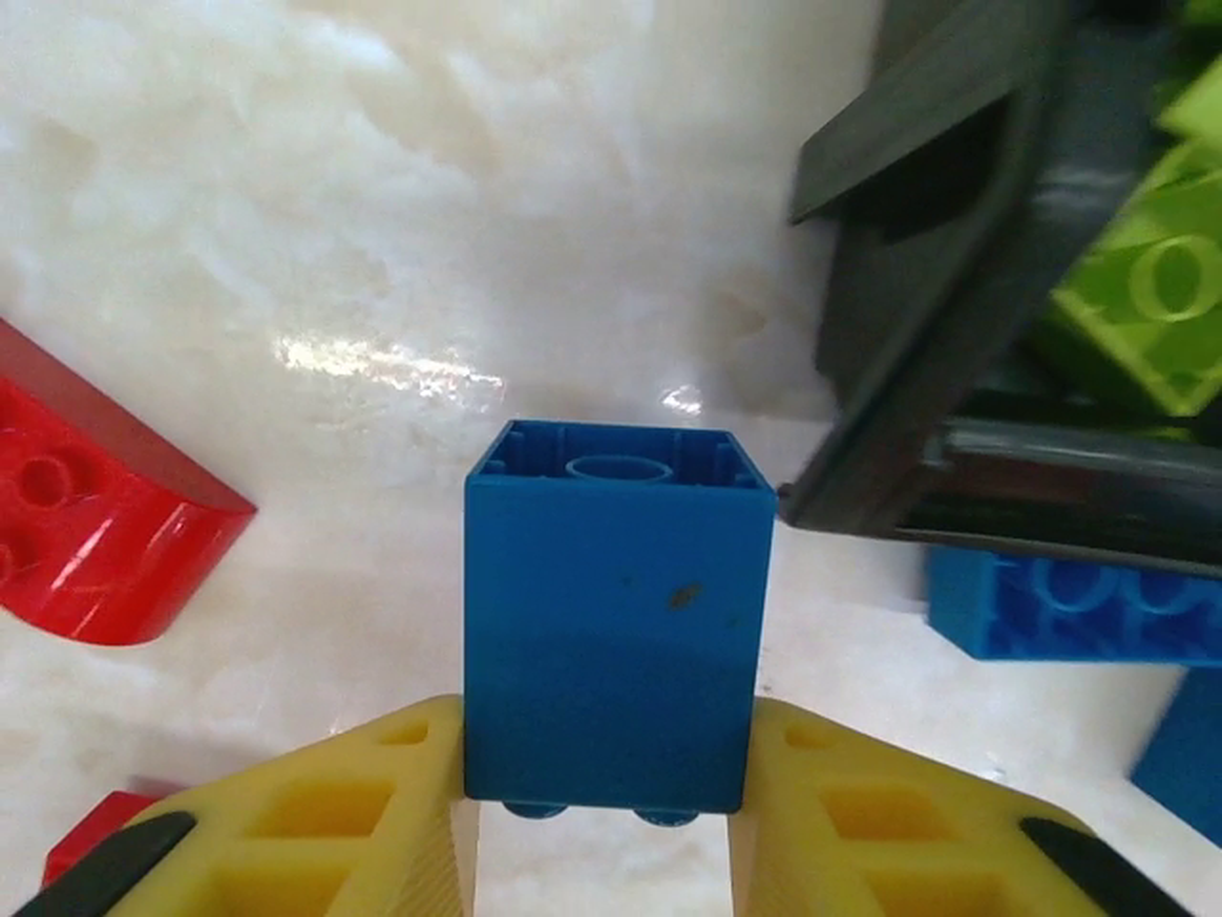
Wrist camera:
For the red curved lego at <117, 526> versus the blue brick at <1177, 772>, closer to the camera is the red curved lego.
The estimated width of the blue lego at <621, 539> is 3.2 cm.
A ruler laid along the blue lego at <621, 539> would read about 5.1 cm.
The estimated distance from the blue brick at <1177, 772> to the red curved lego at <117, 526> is 20.3 cm.
